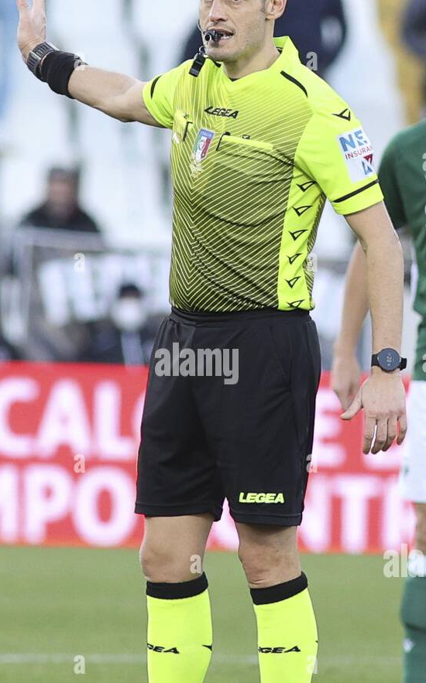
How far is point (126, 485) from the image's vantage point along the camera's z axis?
489 inches

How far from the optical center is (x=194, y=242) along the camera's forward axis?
4670mm

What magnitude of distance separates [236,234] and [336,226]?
12.2 m

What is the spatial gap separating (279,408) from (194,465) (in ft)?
0.88

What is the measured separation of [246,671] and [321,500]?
183 inches

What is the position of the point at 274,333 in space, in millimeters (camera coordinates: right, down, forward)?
(151, -19, 4610)

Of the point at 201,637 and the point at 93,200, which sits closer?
the point at 201,637

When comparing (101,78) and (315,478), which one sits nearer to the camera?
(101,78)

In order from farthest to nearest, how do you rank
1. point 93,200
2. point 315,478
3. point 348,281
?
1. point 93,200
2. point 315,478
3. point 348,281

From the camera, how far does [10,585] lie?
1083 cm

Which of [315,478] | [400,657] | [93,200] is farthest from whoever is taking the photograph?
[93,200]

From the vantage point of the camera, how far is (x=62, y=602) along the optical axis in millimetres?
10165

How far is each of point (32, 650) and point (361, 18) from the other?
36.7 feet

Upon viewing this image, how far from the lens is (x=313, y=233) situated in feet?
15.5

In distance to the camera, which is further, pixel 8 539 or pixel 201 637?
pixel 8 539

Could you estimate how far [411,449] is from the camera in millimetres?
6595

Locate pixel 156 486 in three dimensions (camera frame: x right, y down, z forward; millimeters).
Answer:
(-139, 359, 4666)

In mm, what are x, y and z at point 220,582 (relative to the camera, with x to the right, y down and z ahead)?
(44, 1437, 11165)

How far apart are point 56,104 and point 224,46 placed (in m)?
13.5

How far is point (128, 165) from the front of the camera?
1735 centimetres

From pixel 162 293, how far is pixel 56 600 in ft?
16.8

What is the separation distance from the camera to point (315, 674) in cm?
776

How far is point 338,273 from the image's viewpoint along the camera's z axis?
1474cm
